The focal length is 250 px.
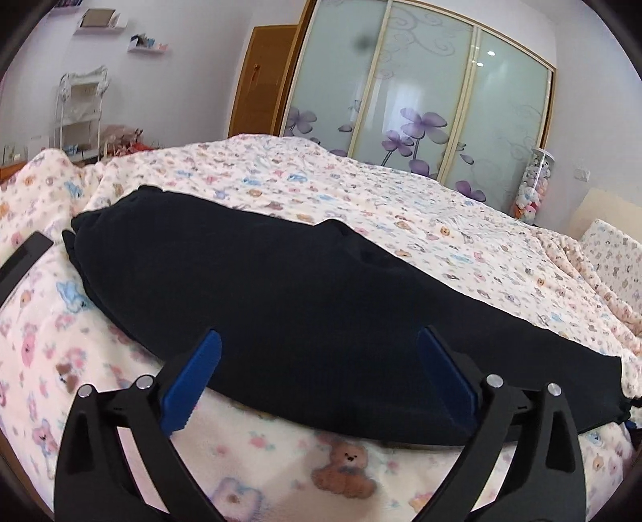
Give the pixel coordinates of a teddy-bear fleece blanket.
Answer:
(48, 321)

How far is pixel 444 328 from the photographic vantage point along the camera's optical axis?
0.687ft

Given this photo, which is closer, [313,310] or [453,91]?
[313,310]

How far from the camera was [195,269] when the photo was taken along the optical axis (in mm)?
206

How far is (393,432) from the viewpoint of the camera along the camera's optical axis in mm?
123

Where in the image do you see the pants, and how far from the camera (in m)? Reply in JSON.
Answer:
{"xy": [280, 297], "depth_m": 0.207}

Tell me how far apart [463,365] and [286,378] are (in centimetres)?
10.8

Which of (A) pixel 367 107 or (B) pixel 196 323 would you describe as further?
(A) pixel 367 107

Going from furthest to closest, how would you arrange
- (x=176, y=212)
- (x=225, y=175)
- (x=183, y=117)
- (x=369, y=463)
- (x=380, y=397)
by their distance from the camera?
1. (x=183, y=117)
2. (x=225, y=175)
3. (x=176, y=212)
4. (x=380, y=397)
5. (x=369, y=463)

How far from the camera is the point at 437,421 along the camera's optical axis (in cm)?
12.9

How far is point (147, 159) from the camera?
1.426 feet

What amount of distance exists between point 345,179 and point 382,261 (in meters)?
0.527

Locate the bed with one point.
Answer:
(401, 209)

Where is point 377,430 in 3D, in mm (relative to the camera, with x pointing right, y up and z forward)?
(35, -103, 123)

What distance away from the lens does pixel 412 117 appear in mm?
1736

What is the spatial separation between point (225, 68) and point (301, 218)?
10.373 feet

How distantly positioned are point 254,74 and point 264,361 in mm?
3399

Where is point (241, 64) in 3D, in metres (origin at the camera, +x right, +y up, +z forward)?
(-1.035, 2.601, 2.340)

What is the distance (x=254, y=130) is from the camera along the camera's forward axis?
2.447 m

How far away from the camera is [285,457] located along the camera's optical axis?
0.097 metres
